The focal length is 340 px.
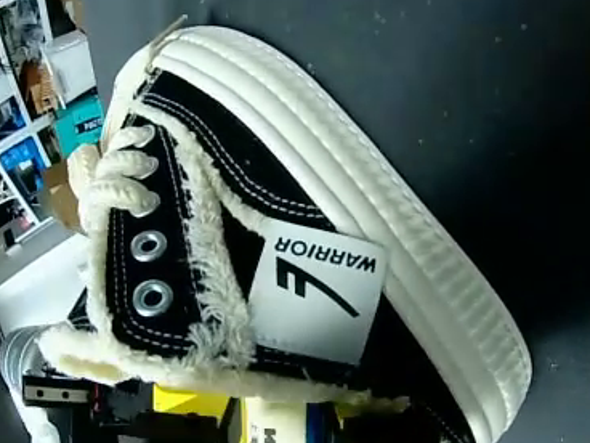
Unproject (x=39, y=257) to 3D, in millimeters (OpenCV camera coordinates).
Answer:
(-2340, 278, 2436)

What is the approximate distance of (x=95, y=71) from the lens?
42.8 cm

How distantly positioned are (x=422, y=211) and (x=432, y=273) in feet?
0.073

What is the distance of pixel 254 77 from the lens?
0.116 metres

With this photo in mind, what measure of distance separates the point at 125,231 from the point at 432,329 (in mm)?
95

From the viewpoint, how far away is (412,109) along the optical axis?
0.093 metres

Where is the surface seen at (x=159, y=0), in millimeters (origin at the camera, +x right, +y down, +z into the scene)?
(-84, -147, 173)

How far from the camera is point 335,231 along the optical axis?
0.096 m

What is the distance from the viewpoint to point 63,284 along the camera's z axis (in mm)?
2637

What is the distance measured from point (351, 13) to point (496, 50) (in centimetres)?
4.6

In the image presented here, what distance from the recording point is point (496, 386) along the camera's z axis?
7.8 cm

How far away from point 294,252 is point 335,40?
7.1 cm

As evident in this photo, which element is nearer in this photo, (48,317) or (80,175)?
(80,175)

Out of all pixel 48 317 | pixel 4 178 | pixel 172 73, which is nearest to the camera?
pixel 172 73

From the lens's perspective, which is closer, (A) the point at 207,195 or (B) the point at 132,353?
(B) the point at 132,353

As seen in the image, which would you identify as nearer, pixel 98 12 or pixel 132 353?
pixel 132 353

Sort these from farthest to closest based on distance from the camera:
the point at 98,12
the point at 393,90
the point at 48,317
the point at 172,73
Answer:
the point at 48,317
the point at 98,12
the point at 172,73
the point at 393,90

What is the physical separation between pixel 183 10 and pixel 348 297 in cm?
17.6

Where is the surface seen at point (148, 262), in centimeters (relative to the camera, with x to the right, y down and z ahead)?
(-4.2, 1.1, 8.9)

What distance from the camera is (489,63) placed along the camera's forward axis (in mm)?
67

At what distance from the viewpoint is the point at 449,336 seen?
0.273 ft

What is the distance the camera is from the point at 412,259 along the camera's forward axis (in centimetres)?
9.3

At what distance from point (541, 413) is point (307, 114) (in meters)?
0.146
